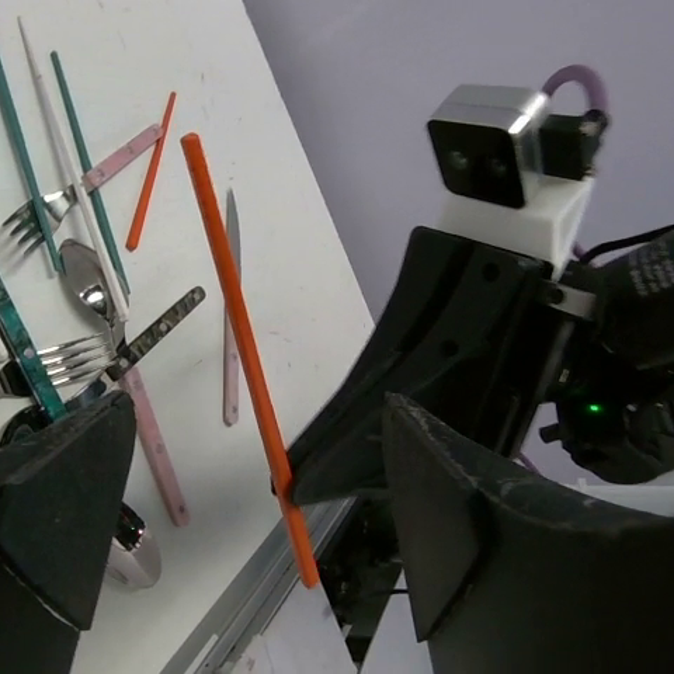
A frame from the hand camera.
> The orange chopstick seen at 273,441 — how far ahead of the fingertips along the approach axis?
1.0 cm from the fingertips.
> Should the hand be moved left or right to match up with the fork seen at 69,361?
Left, I think.
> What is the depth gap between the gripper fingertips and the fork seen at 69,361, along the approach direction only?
Roughly 12.8 cm.
